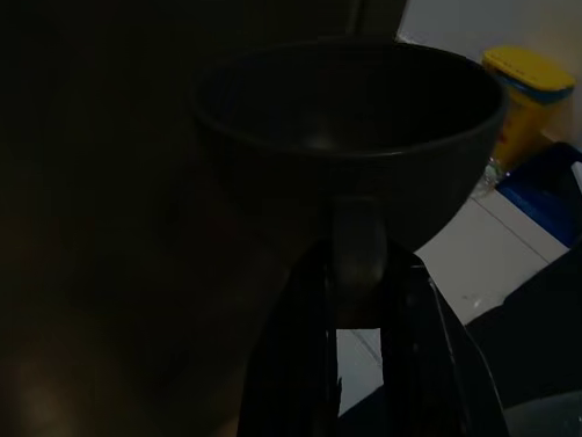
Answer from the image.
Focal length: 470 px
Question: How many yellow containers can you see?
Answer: One

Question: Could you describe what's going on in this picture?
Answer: It's a dim view from a gripper, with its black fingers at the bottom and a dark, rounded vessel right in front of them. The left side is a very dark brown surface, while pale tiles show on the right. Some colourful items sit near the upper right corner.

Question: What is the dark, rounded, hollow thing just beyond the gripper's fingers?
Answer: A dark bowl or cup

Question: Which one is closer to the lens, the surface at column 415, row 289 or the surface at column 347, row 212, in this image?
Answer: The surface at column 415, row 289.

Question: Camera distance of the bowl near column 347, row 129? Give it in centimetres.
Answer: Around 22.5 cm.

